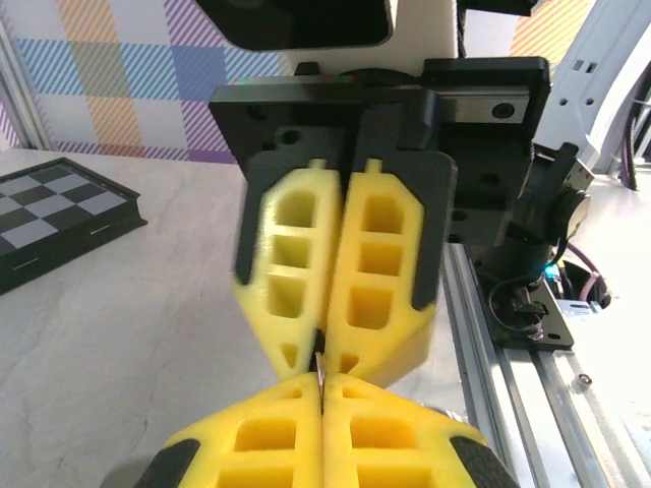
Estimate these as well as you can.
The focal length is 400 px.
Query: depth from camera for the point at (497, 449)
Measure in centimeters. Leave out the unit.
Result: 28.2
Query: Is it the case that the point at (287, 45) lies farther from the camera than the point at (146, 260)? Write 1 for yes and 0 for no.
Result: 0
Query: Pick the farther one: the point at (250, 56) or the point at (609, 105).
Result: point at (250, 56)
Query: From the camera's viewpoint, is the point at (535, 230) closer in than the point at (525, 433)? Write 1 for yes and 0 for no.
Result: 0
Query: Work out how far the point at (250, 56) is from the point at (535, 230). Measure in centimeters. Leave out the unit.
Result: 50.6
Query: For the log: distance between the point at (146, 260) and the point at (287, 45) in centimeters? Leave out the unit.
Result: 39.5
